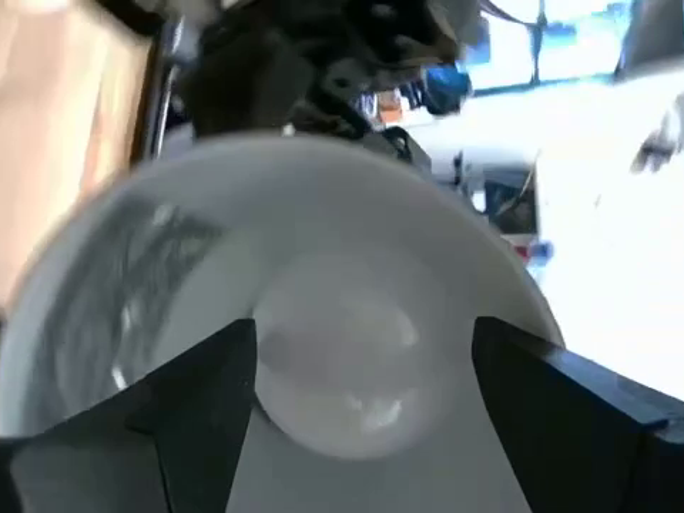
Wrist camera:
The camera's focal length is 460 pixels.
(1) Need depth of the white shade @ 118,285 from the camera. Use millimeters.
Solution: 115 mm
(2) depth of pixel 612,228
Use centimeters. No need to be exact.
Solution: 319 cm
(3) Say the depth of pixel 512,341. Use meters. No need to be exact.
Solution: 0.09 m
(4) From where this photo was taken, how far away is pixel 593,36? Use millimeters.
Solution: 3272 mm
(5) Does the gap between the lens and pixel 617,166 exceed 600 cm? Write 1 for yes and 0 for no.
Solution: 0
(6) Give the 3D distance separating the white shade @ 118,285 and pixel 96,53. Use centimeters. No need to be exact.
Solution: 44 cm
